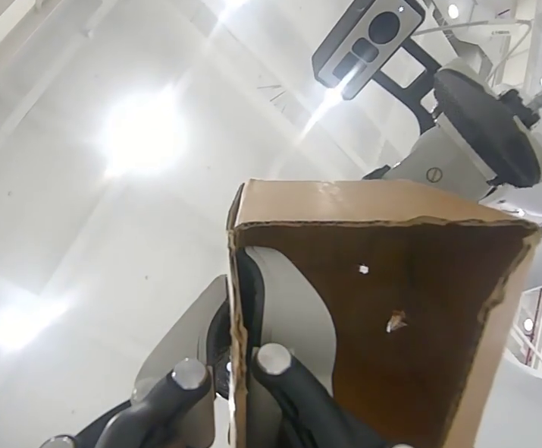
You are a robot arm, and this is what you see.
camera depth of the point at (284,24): 420.0 centimetres
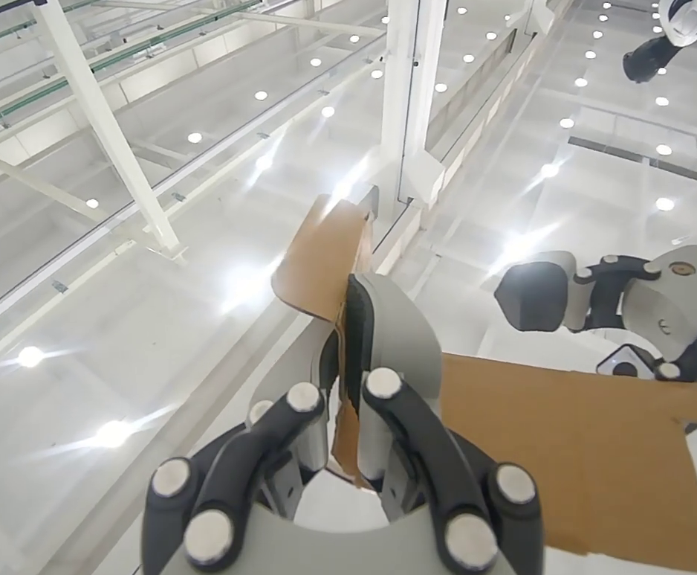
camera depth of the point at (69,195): 425.3 centimetres
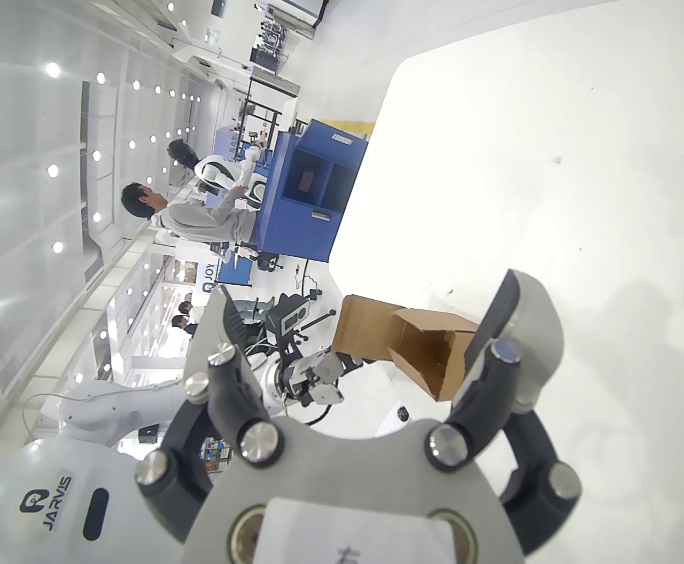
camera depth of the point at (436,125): 46.6 centimetres
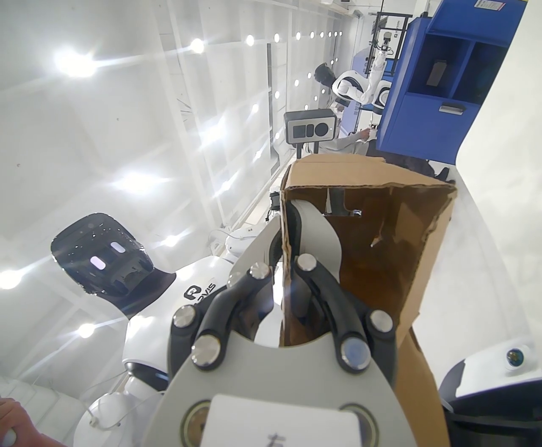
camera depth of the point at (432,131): 97.9 centimetres
